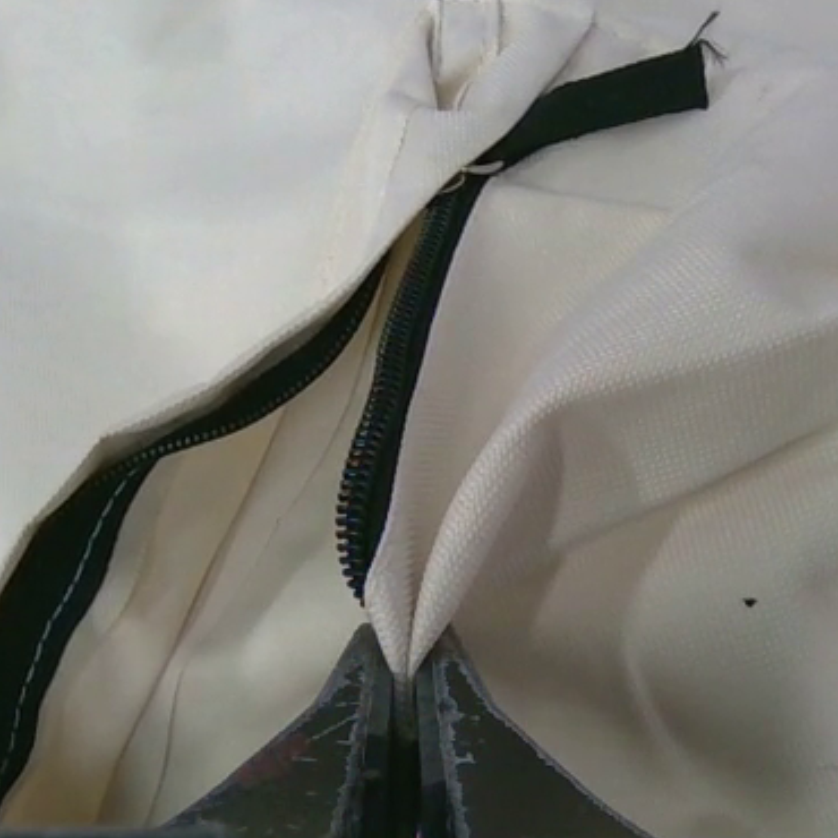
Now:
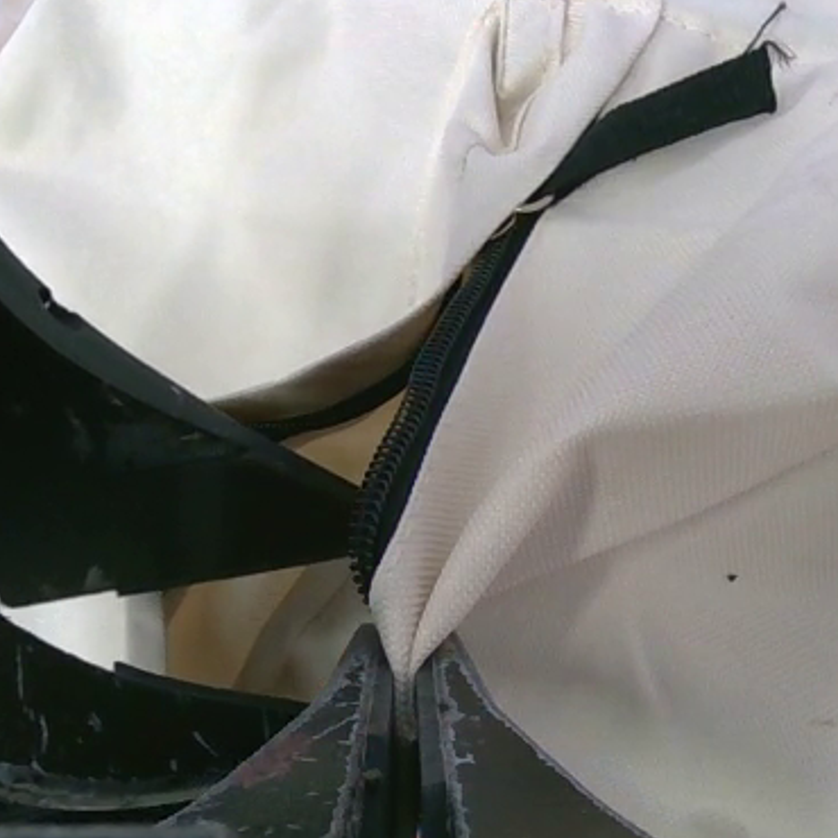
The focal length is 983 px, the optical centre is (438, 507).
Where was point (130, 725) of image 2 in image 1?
moved
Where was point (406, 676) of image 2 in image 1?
on the gripper
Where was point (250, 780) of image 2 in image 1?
on the gripper
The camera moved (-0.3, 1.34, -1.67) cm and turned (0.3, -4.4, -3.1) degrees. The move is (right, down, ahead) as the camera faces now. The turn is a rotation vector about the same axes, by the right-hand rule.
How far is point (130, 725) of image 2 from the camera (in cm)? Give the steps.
Match in image 1: it moved, so can't triangulate
Depth ≈ 12.2 cm
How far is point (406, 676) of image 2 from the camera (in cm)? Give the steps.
Match in image 1: it moves with the camera, so can't triangulate
Depth ≈ 12.2 cm
